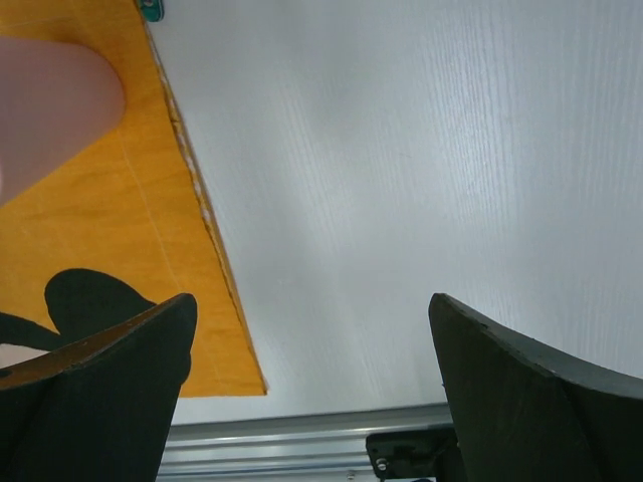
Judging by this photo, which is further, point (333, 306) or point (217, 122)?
point (333, 306)

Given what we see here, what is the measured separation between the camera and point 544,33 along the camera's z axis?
234 mm

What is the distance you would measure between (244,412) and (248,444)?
5.7cm

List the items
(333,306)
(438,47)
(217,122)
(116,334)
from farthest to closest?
(333,306) > (217,122) > (438,47) > (116,334)

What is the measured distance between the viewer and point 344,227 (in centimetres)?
31.2

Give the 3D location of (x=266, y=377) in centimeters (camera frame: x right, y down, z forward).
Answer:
(-5.6, 13.7, 40.5)

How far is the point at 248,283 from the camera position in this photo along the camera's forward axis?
348 mm

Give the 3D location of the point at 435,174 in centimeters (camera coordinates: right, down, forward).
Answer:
(8.2, -5.1, 28.3)

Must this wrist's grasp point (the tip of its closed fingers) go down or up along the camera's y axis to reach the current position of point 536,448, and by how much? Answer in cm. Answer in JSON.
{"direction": "down", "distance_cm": 2.1}

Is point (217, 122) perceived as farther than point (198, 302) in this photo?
No

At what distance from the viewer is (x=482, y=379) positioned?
0.10 m

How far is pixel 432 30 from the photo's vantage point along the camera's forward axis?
0.784ft

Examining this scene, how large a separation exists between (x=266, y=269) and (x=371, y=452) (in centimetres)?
25.9

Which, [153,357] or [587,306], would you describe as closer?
[153,357]

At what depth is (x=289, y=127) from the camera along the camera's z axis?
27.6cm

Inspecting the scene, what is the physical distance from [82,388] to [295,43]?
9.25 inches

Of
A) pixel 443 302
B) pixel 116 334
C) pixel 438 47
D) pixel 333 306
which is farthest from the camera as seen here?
pixel 333 306

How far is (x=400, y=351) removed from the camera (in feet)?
1.21

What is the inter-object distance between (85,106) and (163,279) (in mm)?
167

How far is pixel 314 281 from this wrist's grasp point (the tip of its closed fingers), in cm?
19.1

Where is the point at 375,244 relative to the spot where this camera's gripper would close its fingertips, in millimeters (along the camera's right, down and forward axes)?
(47, -20, 167)

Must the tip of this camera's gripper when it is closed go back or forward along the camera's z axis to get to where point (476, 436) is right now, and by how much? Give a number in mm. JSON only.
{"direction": "back", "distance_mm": 43}

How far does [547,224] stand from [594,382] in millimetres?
257

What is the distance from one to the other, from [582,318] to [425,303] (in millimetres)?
132

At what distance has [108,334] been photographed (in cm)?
10.0

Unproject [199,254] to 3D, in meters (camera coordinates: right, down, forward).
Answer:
(-0.104, 0.009, 0.335)

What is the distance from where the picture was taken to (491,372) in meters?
0.10
